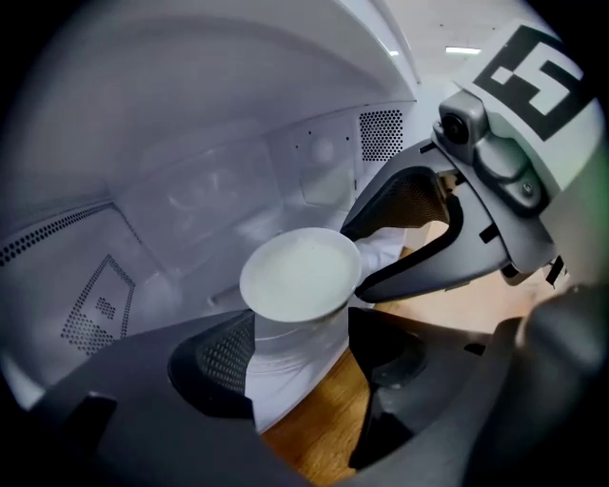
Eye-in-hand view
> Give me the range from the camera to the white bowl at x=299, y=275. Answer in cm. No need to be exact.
11 cm
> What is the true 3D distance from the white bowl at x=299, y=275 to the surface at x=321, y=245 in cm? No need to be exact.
3 cm
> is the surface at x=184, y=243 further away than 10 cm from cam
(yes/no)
yes
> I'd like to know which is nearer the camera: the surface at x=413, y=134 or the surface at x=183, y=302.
the surface at x=413, y=134
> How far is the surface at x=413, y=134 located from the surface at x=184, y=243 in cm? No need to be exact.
37 cm
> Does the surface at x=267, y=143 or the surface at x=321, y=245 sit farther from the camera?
the surface at x=267, y=143
